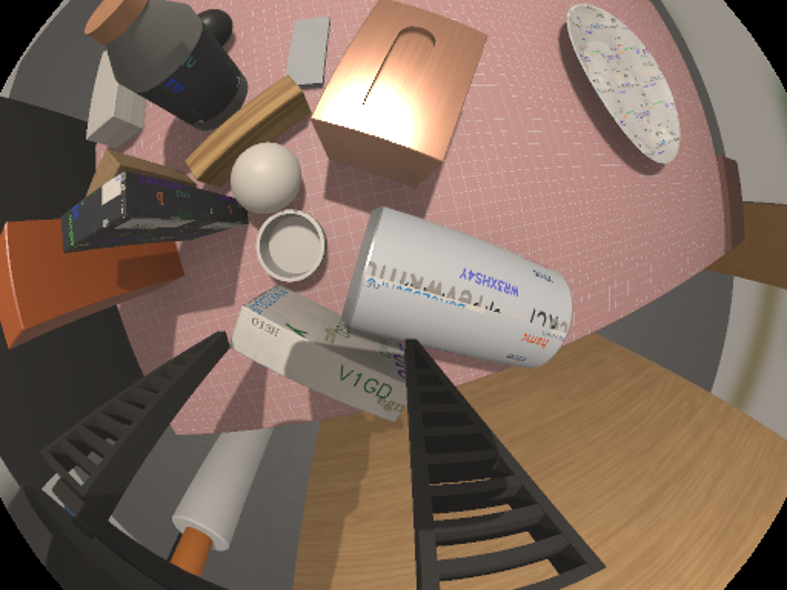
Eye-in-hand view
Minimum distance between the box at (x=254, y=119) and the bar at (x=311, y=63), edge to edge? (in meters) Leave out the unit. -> 0.007
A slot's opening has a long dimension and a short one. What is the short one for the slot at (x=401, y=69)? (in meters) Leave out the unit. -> 0.018
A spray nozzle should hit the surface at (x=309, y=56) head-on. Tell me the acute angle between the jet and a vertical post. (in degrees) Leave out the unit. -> 0
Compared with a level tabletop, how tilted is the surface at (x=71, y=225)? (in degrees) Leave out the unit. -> 0
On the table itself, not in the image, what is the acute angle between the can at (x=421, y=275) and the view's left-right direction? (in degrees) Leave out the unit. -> 17
